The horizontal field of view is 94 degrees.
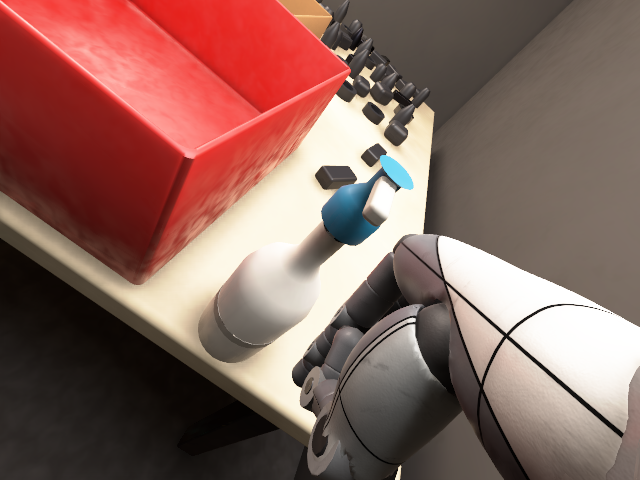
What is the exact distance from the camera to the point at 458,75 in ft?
7.957

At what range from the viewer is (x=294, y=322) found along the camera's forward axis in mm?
300

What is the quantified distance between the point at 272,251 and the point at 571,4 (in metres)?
2.852

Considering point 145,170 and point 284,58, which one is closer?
point 145,170

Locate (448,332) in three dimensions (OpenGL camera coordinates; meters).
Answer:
(0.033, -0.024, -0.076)

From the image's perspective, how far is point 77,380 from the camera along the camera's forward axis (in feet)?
2.761

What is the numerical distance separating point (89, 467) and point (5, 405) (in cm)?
25.6

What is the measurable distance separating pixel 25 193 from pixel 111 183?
13.8 centimetres

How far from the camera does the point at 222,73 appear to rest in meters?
0.703

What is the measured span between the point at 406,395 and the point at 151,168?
0.808 feet

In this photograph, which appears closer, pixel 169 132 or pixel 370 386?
pixel 370 386

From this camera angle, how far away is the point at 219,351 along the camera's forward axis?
35.0 centimetres

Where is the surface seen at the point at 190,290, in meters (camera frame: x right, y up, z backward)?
(-0.171, -0.067, -0.397)

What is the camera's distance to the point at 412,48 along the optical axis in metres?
2.421

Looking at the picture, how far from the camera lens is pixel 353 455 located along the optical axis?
87 mm

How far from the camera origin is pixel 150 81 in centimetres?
56.8

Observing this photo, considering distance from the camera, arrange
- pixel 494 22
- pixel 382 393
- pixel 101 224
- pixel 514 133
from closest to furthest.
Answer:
pixel 382 393, pixel 101 224, pixel 514 133, pixel 494 22

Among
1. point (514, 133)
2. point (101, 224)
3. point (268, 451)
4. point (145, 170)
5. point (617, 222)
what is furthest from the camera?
point (514, 133)

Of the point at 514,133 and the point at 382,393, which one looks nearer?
the point at 382,393

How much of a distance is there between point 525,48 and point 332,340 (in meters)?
2.870

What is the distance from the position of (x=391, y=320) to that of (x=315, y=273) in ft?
0.641

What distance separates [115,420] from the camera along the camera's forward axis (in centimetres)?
84.1

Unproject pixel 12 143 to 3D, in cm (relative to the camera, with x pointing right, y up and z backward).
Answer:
(-28.5, 8.9, -27.8)
